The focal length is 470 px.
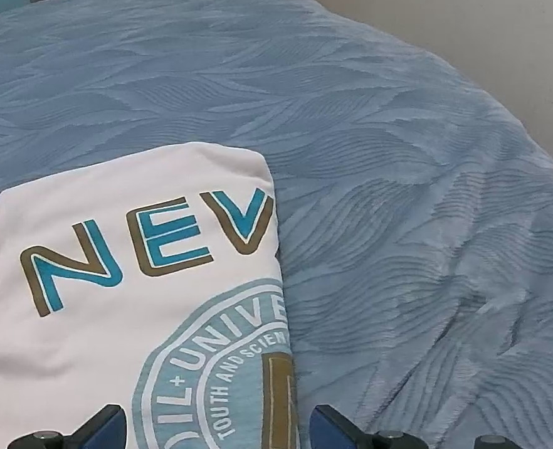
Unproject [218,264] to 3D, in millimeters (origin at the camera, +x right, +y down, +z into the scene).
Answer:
(-41, 28, 328)

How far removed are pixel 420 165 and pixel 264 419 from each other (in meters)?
0.277

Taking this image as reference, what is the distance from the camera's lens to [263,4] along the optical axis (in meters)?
0.856

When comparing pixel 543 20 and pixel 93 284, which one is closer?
pixel 93 284

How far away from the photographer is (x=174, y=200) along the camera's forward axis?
0.378m

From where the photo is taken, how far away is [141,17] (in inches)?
32.02

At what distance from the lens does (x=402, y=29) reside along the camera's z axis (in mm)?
1828

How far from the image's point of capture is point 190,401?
24.8 centimetres

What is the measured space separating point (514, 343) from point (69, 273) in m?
0.315

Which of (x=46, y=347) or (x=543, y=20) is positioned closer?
(x=46, y=347)

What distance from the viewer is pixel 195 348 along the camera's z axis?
276mm

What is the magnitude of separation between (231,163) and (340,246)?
13.0 centimetres

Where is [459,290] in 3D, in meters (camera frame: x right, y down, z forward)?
(0.130, 0.042, 0.310)

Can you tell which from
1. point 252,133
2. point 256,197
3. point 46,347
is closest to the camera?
point 46,347

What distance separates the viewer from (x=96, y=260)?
0.331 meters

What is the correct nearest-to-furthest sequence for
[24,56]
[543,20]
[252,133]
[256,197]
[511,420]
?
[511,420]
[256,197]
[252,133]
[24,56]
[543,20]

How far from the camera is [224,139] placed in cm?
45.7

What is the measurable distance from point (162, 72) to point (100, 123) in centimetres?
14.8

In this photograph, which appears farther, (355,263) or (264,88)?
(264,88)

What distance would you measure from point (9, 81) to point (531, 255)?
0.704m

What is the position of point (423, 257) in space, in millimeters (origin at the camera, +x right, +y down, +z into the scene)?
(109, 21, 334)

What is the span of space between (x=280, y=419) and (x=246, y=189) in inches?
7.76

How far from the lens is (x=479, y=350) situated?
268 mm
